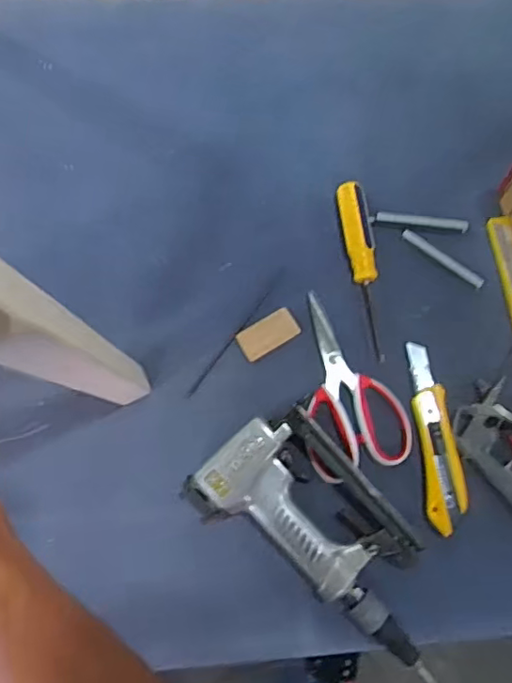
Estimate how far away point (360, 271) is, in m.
0.60
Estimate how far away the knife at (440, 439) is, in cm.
56.5
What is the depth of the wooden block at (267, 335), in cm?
59.2
